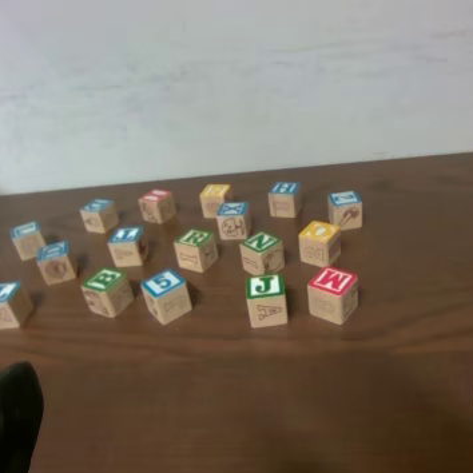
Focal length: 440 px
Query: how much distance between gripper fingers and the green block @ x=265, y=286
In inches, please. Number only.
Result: 9.7
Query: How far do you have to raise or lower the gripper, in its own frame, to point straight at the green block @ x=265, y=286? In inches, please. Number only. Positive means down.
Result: 4.1
